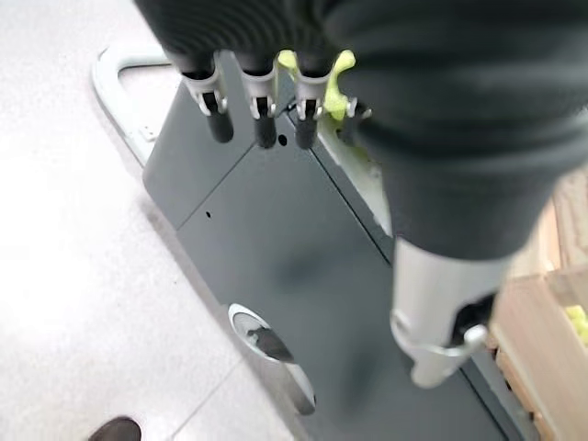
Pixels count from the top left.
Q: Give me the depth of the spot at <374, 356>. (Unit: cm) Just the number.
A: 32.7
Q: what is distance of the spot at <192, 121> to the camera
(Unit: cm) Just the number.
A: 34.8
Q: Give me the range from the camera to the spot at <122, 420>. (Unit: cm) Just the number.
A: 42.9
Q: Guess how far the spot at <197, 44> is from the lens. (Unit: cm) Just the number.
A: 7.6
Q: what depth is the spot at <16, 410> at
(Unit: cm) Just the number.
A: 38.4
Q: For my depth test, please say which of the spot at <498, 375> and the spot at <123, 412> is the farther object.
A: spot at <123, 412>
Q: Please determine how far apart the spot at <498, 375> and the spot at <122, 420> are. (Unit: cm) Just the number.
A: 50.2
